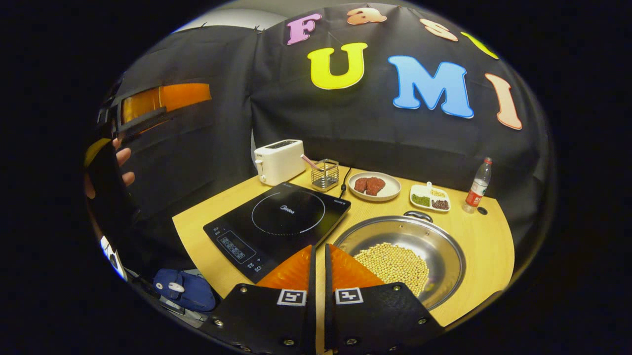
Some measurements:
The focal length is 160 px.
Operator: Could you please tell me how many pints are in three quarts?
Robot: Six pints.
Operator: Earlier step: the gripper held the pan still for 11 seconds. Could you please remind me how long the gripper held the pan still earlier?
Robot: It held the pan still for 11 seconds.
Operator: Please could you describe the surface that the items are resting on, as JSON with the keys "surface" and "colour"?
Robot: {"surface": "table", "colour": "light wood"}
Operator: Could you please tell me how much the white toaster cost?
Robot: I'm sorry, but the toaster's price can't be told from the photo.
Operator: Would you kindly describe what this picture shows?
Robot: A fisheye view from a gripper with orange fingers shows a table holding a black cooktop, a white appliance, a metal pan of small pale yellow round items, a plate of reddish food, a small divided dish and a bottle, with colourful letters on a dark backdrop.
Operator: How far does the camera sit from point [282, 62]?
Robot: 62.8 centimeters
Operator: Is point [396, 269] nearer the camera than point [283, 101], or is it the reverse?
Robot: point [396, 269]
